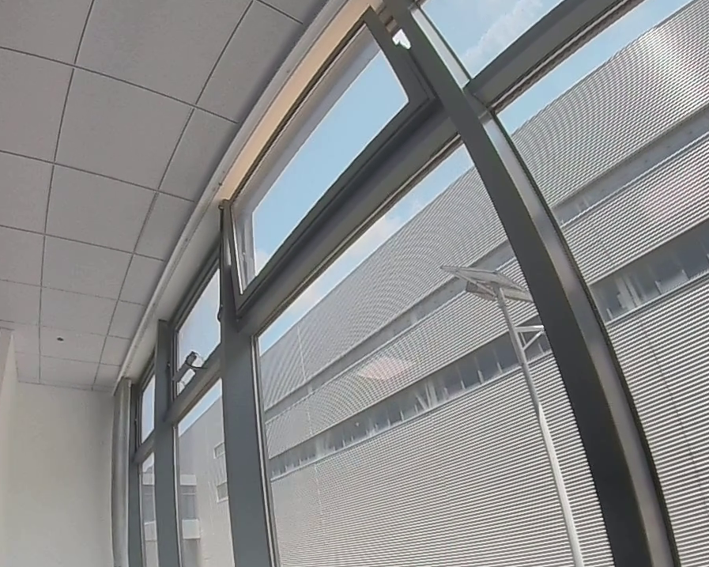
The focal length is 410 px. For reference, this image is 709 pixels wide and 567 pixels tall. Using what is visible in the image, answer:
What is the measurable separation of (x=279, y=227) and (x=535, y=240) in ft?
4.804

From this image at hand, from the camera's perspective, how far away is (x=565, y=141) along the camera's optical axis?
0.972 m

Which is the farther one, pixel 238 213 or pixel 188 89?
pixel 238 213

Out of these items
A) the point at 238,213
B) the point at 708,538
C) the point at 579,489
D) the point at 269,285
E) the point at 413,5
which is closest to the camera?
the point at 708,538

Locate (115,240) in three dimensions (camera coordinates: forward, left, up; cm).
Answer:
(269.4, 166.2, 35.4)

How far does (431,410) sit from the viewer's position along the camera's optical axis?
1.109 metres

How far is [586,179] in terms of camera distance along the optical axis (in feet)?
2.951

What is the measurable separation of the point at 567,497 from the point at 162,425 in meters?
3.070

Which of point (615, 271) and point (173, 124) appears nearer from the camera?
point (615, 271)

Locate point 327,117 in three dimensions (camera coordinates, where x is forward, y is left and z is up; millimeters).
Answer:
(1968, 127, 799)

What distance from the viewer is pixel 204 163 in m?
2.374

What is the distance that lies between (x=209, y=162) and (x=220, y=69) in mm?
579

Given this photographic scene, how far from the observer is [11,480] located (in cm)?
316.9

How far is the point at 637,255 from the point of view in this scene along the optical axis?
760 mm

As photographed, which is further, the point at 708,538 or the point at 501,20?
the point at 501,20

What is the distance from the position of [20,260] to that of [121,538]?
275.4 centimetres

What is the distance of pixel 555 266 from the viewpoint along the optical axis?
77.8 centimetres

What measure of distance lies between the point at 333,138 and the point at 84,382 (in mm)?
4097

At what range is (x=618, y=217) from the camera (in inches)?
32.03

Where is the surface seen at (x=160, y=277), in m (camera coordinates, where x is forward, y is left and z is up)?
(3.071, 1.504, 0.085)

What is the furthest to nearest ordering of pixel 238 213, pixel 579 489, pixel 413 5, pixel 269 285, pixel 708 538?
1. pixel 238 213
2. pixel 269 285
3. pixel 413 5
4. pixel 579 489
5. pixel 708 538

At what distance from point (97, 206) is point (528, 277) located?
2.619 m

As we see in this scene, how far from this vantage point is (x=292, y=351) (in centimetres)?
183.1
